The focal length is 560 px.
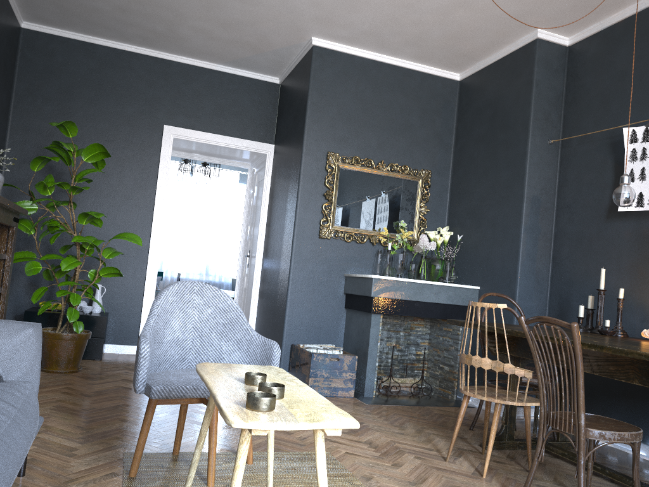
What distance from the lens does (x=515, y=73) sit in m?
4.63

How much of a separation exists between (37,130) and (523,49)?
14.4 feet

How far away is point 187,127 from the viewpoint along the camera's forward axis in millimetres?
5701

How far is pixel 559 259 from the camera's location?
4332 millimetres

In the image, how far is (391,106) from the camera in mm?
5205

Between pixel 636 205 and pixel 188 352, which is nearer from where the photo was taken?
pixel 188 352

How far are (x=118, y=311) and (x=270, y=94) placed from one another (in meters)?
2.72

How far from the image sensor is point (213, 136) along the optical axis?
5750 millimetres

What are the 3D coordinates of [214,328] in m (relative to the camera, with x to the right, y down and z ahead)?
(-0.52, 0.36, 2.68)

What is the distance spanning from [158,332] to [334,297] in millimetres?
2642

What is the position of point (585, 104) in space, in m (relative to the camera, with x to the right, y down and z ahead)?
(1.98, -1.12, 4.26)

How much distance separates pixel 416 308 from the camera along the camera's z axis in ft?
15.1

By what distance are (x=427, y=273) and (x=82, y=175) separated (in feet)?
9.66

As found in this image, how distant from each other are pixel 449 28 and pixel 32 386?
13.0 feet

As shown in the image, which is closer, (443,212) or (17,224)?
(17,224)

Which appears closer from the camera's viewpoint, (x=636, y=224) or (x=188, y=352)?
(x=188, y=352)

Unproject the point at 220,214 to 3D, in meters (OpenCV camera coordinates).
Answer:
(-1.91, -0.70, 10.28)

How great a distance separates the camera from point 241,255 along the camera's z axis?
22.3ft

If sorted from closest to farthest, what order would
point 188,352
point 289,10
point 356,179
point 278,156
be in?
point 188,352 → point 289,10 → point 356,179 → point 278,156

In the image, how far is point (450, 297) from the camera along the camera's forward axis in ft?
15.3

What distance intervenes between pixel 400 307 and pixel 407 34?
227cm

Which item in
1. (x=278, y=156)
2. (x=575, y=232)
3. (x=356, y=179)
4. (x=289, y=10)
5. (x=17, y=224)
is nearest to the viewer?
(x=17, y=224)

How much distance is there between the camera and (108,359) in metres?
5.00
